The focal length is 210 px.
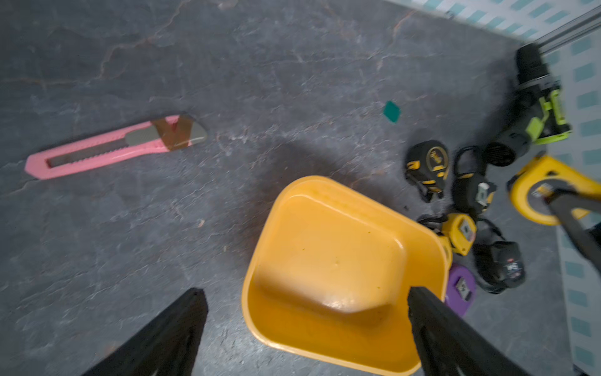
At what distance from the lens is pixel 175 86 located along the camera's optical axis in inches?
9.79

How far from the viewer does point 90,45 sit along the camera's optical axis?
22.6cm

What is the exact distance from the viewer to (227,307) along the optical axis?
0.816ft

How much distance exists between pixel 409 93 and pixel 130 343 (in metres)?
0.425

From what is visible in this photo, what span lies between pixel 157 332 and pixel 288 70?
0.299 m

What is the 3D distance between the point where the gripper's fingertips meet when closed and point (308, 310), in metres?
0.211

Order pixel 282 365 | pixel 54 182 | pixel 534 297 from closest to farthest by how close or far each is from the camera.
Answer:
1. pixel 54 182
2. pixel 282 365
3. pixel 534 297

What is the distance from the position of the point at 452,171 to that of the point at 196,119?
42.3cm

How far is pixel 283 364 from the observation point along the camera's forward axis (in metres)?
0.264

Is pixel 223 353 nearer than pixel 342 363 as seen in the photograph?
No

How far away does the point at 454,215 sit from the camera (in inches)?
13.99

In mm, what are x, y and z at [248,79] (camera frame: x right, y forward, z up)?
(-70, 277, 128)

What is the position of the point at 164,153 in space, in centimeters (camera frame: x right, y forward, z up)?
(-15.7, 24.0, 3.3)

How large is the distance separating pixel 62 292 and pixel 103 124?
6.35 inches

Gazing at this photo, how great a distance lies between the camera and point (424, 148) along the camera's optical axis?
12.64 inches

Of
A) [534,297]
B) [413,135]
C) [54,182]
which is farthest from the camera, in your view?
[534,297]

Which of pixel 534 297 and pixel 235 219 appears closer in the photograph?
pixel 235 219

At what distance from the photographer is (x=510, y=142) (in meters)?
0.366

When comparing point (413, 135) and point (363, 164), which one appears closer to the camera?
point (363, 164)

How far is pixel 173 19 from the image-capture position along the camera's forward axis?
25.3 centimetres

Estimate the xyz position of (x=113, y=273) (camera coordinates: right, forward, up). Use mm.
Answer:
(-196, 218, -88)

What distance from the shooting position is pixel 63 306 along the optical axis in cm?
20.4

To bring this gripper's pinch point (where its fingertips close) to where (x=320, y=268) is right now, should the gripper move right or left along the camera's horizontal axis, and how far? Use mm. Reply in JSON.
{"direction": "right", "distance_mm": 25}

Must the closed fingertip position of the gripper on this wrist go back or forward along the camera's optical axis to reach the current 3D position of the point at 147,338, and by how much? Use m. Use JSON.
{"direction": "back", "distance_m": 0.025}

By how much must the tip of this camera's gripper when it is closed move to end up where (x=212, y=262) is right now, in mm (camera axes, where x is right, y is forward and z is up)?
(-106, 152, -37)

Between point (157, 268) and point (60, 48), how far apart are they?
0.781ft

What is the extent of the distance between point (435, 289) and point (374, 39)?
36.5 cm
